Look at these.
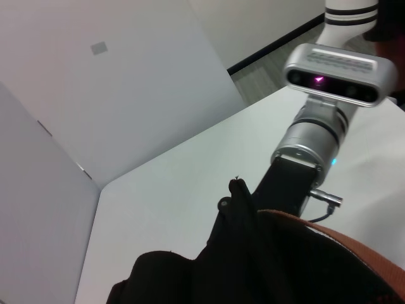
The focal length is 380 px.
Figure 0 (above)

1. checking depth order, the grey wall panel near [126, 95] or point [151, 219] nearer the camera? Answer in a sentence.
Looking at the grey wall panel near [126, 95] and point [151, 219], the camera sits closer to point [151, 219].
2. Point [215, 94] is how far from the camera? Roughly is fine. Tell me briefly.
Point [215, 94] is at a depth of 88 centimeters.
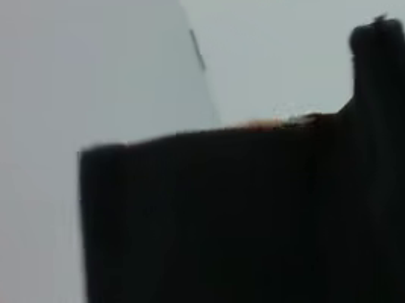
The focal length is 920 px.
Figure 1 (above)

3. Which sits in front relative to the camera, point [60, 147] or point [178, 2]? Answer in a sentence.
Comparing how far point [60, 147] and point [178, 2] are from the camera, the nearer is point [60, 147].
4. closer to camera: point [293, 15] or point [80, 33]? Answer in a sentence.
Between point [293, 15] and point [80, 33], the one more in the foreground is point [80, 33].
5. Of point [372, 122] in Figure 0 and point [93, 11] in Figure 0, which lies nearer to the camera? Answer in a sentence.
Point [372, 122] in Figure 0 and point [93, 11] in Figure 0 differ in depth, and the closer of them is point [372, 122] in Figure 0.
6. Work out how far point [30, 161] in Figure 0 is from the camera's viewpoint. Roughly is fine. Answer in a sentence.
From where the picture was taken, point [30, 161] in Figure 0 is about 73 centimeters away.
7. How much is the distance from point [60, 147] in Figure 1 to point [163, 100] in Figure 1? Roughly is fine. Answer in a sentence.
The vector from point [60, 147] in Figure 1 to point [163, 100] in Figure 1 has a length of 17 centimeters.
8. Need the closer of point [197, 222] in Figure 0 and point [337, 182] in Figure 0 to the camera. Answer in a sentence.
Of the two, point [197, 222] in Figure 0 and point [337, 182] in Figure 0, the one nearest the camera is point [337, 182] in Figure 0.
